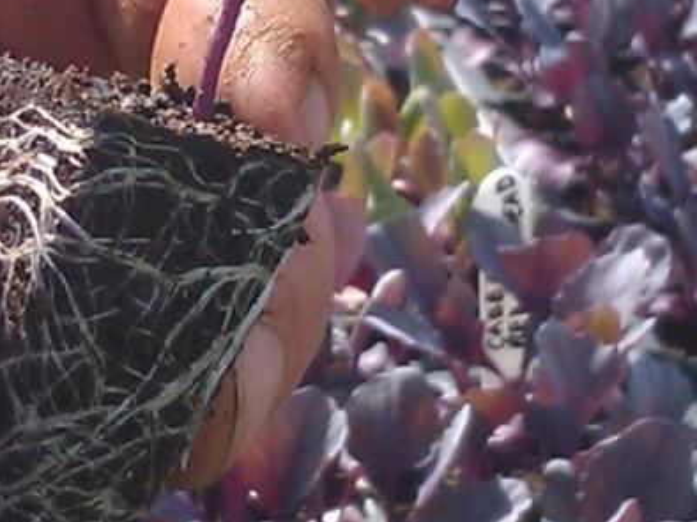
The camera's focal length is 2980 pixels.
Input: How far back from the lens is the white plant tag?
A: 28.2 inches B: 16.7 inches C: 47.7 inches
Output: A
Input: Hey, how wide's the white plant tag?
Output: 0.6 inches
